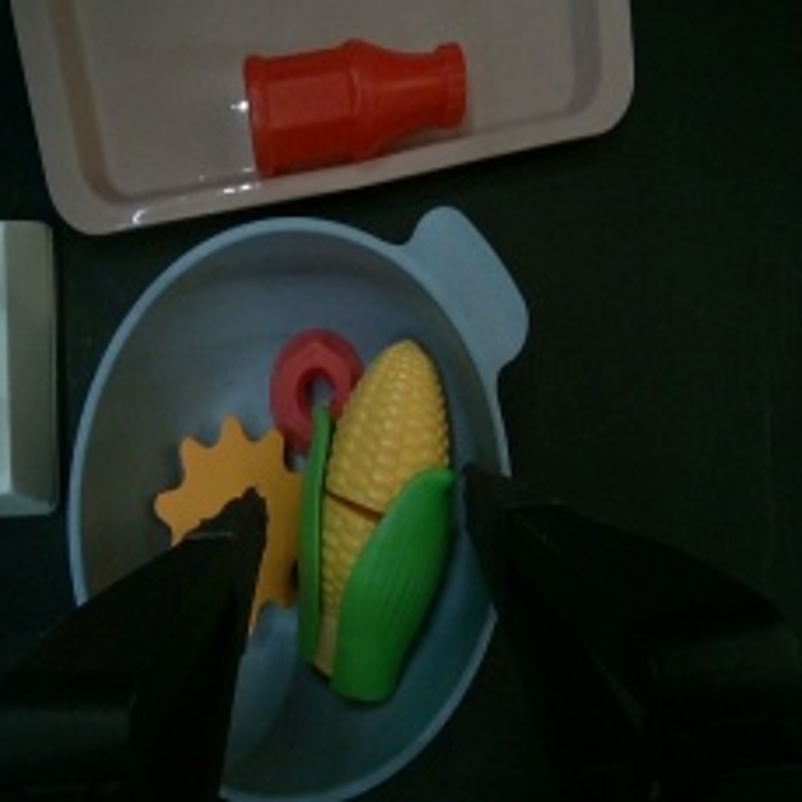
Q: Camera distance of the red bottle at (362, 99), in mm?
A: Measured from the camera, the red bottle at (362, 99) is 193 mm away.
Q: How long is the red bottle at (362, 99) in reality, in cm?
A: At full length, the red bottle at (362, 99) measures close to 7.9 cm.
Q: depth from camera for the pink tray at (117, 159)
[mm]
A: The distance between the lens and the pink tray at (117, 159) is 209 mm.
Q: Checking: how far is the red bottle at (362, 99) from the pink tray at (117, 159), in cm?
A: From the red bottle at (362, 99) to the pink tray at (117, 159) it is 9.6 cm.
